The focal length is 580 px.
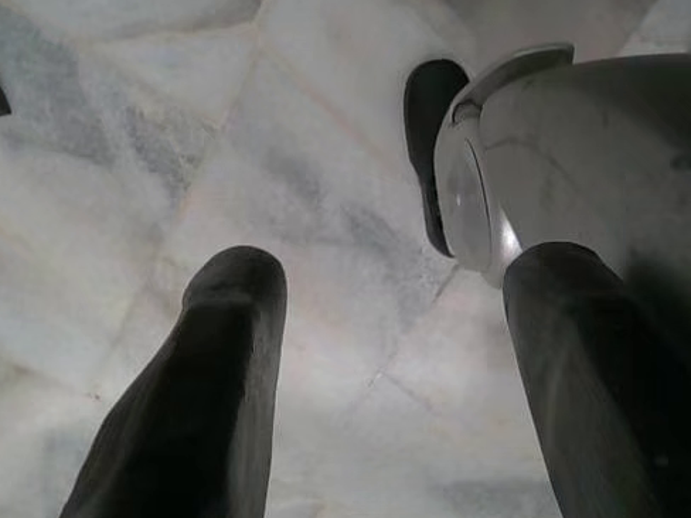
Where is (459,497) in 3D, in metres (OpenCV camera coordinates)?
(0.138, 0.289, 0.692)

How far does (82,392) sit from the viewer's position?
26.70 inches

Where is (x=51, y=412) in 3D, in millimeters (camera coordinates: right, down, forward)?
(-351, 184, 688)

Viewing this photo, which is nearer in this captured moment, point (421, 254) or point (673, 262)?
point (673, 262)

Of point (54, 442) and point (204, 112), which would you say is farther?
point (54, 442)

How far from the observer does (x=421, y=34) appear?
1.763 ft

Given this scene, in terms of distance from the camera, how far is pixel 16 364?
2.211 feet

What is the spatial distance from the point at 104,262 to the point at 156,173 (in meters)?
0.121

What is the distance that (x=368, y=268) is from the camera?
2.012 ft

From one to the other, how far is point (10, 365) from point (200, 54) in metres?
0.428

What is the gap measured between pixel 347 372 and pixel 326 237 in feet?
0.527

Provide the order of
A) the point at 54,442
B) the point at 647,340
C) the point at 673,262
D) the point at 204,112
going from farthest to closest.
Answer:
the point at 54,442 → the point at 204,112 → the point at 673,262 → the point at 647,340

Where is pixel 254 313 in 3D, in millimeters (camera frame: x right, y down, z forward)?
(-13, 8, 81)

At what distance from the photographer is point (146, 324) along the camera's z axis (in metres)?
0.648

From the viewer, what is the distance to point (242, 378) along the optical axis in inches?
2.70

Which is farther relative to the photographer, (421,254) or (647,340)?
(421,254)

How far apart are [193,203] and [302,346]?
197 millimetres

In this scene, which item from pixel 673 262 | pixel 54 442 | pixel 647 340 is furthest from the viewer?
pixel 54 442

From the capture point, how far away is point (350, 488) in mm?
694

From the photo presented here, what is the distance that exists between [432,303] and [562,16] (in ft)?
1.032

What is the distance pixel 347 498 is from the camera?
698 mm

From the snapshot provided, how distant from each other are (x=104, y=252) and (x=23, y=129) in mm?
150

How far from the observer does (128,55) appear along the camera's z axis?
0.562 metres
